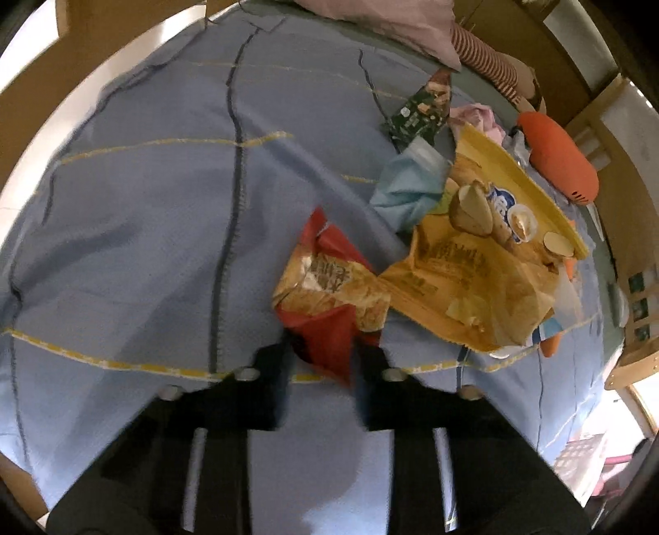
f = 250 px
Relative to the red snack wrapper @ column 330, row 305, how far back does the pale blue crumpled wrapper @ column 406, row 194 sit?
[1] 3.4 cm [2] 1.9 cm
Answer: [1] 3.4 cm
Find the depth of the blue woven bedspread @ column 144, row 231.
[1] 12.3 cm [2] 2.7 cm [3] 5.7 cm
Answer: [1] 12.3 cm
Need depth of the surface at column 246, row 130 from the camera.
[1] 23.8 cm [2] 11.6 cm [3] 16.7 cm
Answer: [3] 16.7 cm
